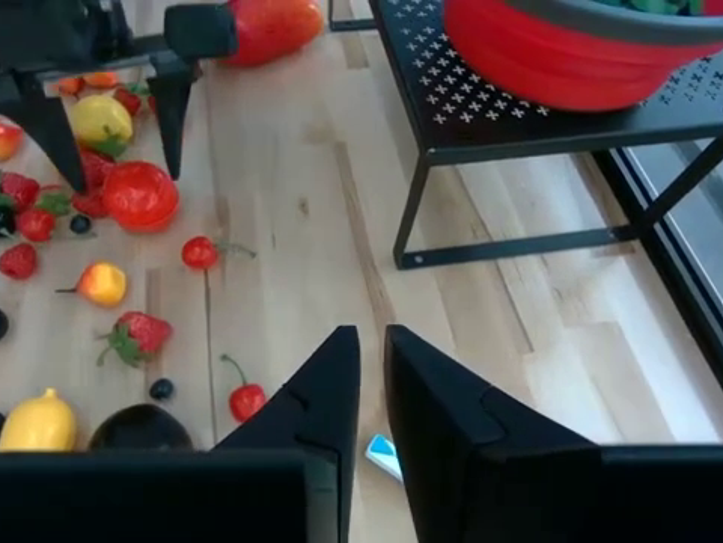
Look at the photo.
The distance from the camera to pixel [482, 239] is 408 mm.
From where the picture was taken, pixel [665, 139] is about 298 mm away.
The camera sees pixel [56, 26] at a depth of 247 mm.
Seen from the camera, of pixel [612, 217] and pixel [166, 92] the further one is pixel [612, 217].
The real-world distance between pixel [482, 239] and pixel [612, 217] is approximately 120 mm.
The depth of pixel [582, 469] is 40 mm.
